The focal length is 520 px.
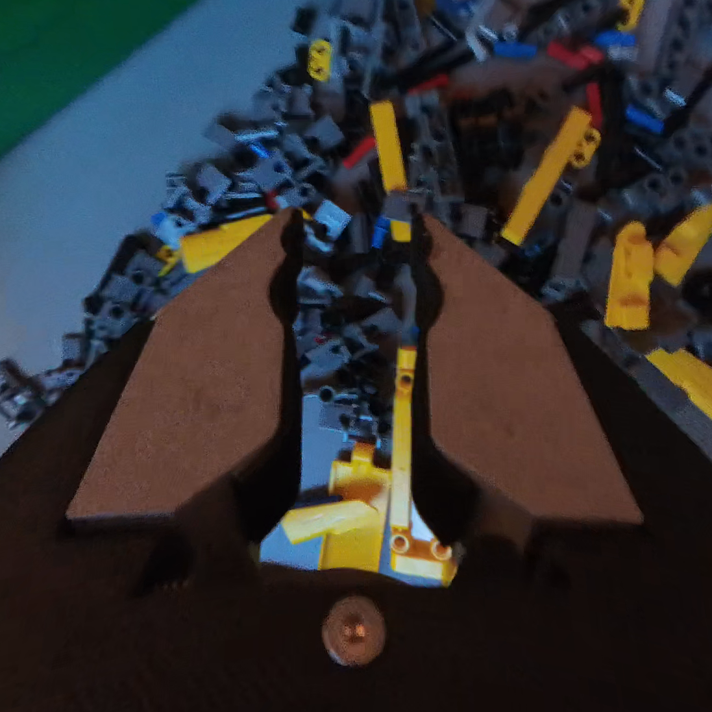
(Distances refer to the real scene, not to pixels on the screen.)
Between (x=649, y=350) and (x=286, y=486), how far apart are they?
0.519 ft

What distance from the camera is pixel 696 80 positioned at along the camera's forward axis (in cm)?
17.3

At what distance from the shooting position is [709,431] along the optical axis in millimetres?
205

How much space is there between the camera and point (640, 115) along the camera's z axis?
7.03 inches

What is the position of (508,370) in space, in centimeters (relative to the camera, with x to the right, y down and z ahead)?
(2.4, 0.1, 8.5)

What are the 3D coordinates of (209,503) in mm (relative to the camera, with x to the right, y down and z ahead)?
(-18, 17, 70)

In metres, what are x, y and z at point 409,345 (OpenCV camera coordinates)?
(0.021, -0.007, 0.207)

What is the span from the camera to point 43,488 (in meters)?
0.071

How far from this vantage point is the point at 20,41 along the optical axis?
0.156 metres

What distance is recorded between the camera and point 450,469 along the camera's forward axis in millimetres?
73

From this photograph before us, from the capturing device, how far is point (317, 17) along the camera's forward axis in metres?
0.190

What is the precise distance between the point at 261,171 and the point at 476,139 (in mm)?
81

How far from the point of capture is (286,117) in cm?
19.2

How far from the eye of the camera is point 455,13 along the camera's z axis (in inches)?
7.14

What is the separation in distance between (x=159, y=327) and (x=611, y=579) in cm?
7.6
